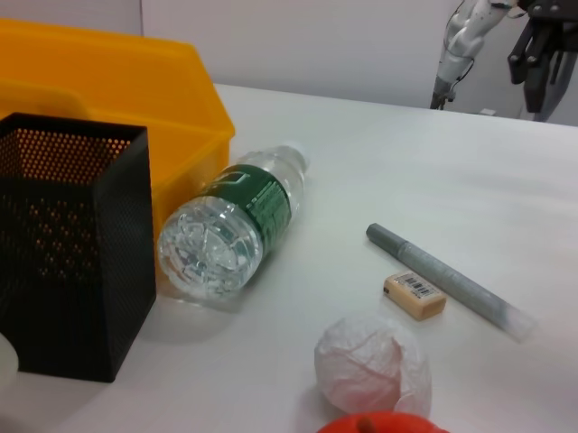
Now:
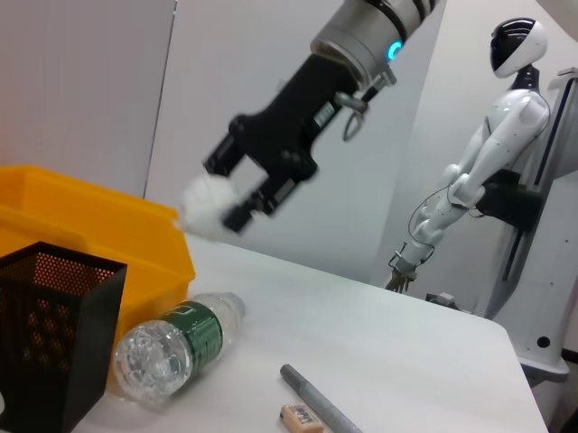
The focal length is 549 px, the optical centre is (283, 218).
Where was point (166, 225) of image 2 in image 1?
[184, 67]
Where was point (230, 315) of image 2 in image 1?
[292, 173]
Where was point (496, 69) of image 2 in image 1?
out of view
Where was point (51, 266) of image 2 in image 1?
[40, 146]
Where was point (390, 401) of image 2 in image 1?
[510, 247]
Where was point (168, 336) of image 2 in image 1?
[223, 216]
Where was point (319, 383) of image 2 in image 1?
[416, 239]
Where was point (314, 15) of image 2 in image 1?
out of view
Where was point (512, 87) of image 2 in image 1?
out of view
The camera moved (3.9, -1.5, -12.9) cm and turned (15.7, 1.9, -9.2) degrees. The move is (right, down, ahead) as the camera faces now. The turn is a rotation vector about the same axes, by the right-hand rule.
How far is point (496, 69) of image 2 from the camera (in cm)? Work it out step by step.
Match in image 1: out of view, so can't triangulate
Depth by eye: about 202.6 cm
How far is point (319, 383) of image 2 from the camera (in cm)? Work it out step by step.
Match in image 1: (416, 239)
Lens distortion: small
Without the rotation = (416, 239) rotated by (-15.7, -1.9, 9.2) degrees = (386, 415)
Parallax in x = 386 - 319 = 67 px
Pixels from centre = 386 - 283 = 103 px
Depth = (focal length * move right - pixels from centre * move ahead) / parallax = (549 * 3.9 - 103 * (-12.9)) / 67 = (2141.1 - (-1328.7)) / 67 = 3469.8 / 67 = 51.8 cm
